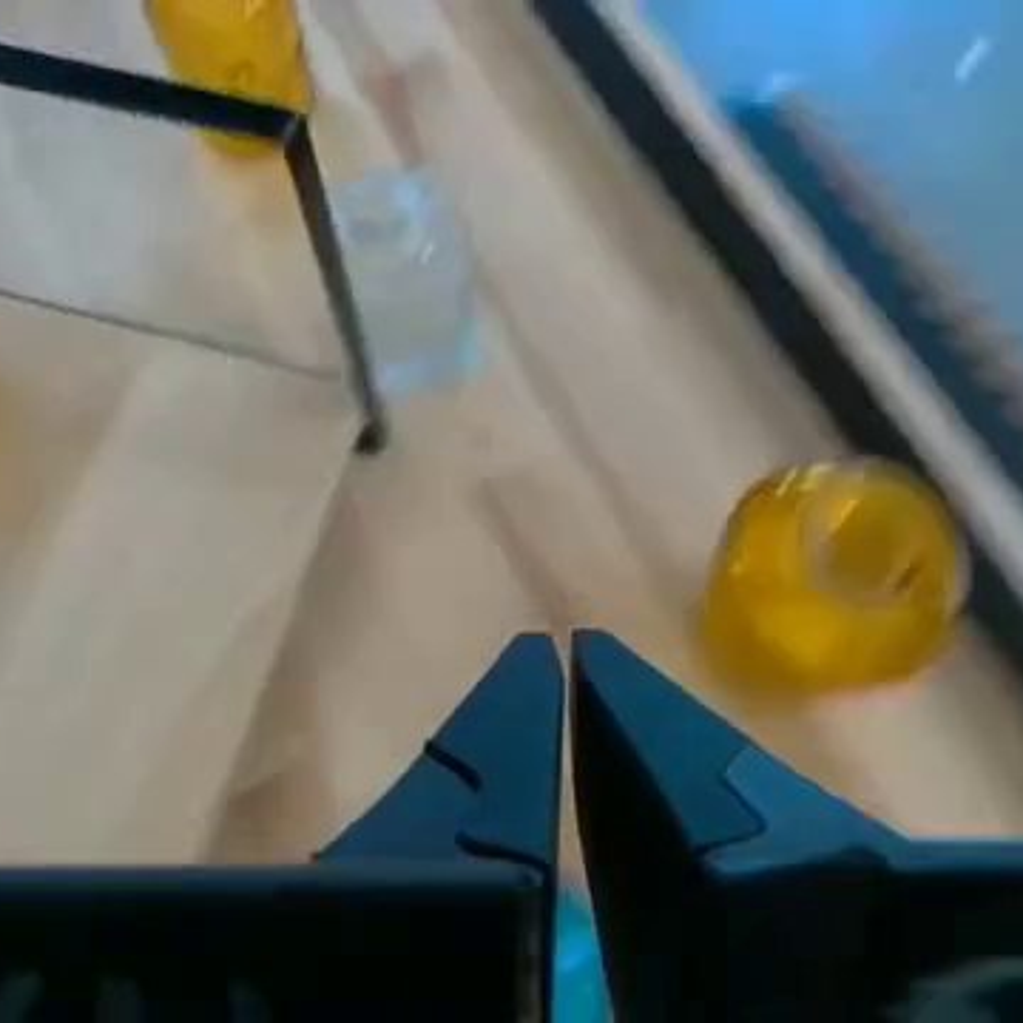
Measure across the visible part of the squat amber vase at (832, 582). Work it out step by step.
Physical span ≈ 6.9 cm
Edges: (823, 461), (840, 691)
Span in the image = √((840 - 823)² + (691 - 461)²) = 231 px
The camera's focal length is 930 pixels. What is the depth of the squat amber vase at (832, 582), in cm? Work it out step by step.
Depth = focal length · physical span / span in the image = 930 · 6.9 / 231 = 27.8 cm
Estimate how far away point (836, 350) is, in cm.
37.7
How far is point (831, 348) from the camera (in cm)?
37.8
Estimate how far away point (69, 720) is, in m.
0.305
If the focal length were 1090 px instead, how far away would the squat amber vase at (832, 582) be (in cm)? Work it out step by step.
Depth = focal length · physical span / span in the image = 1090 · 6.9 / 231 = 32.6 cm
